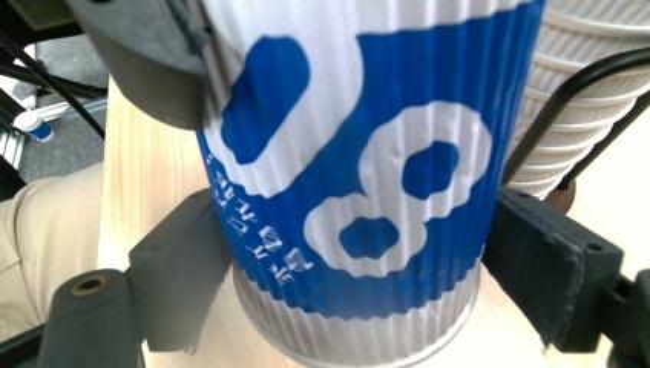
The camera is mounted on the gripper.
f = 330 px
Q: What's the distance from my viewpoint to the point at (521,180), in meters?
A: About 0.18 m.
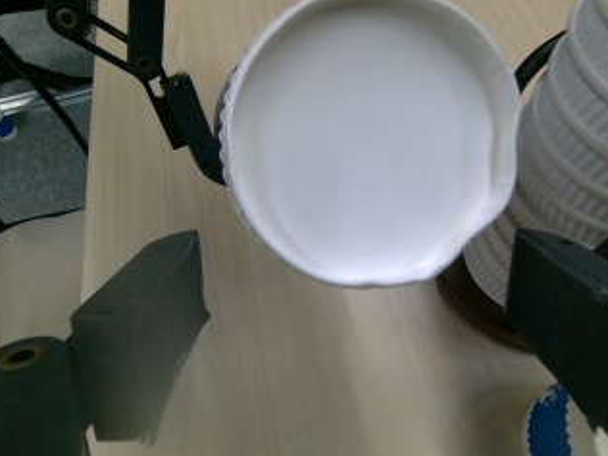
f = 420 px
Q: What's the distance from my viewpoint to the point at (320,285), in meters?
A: About 0.25 m.
